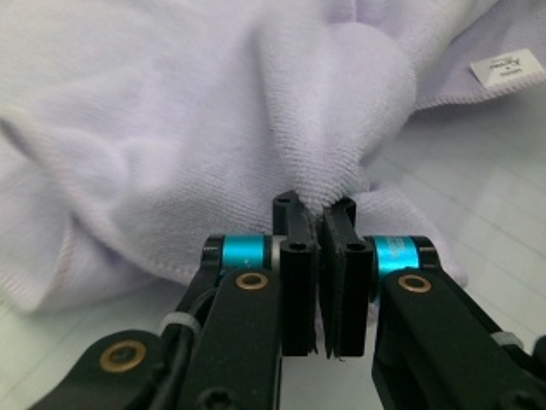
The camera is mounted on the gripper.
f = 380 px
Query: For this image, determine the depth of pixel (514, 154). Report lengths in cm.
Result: 20.5
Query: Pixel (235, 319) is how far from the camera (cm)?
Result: 6.2
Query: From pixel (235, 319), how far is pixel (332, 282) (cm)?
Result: 3.0
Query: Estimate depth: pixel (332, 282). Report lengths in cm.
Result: 8.4
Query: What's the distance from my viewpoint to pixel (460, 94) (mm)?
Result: 187
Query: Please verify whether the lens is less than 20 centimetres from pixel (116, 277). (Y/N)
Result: Y
